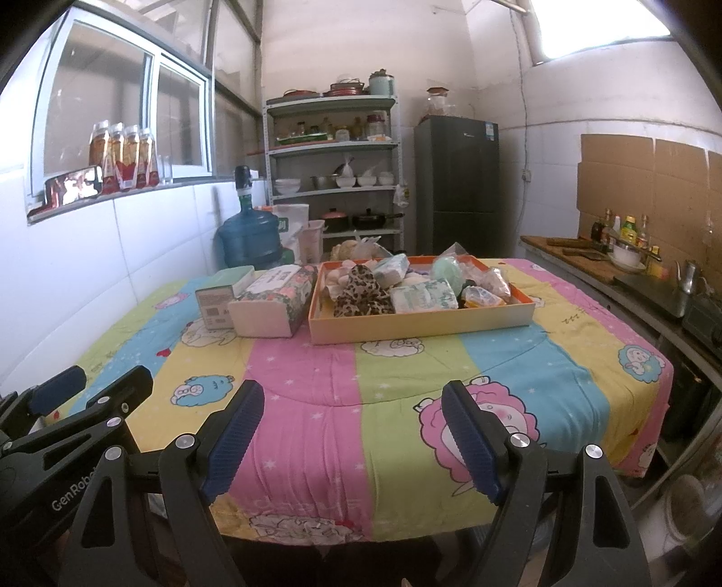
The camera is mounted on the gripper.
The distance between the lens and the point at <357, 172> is 6.7 ft.
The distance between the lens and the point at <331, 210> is 7.0 ft.
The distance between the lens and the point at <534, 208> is 5.3 ft.
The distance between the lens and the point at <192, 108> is 3.0 ft.
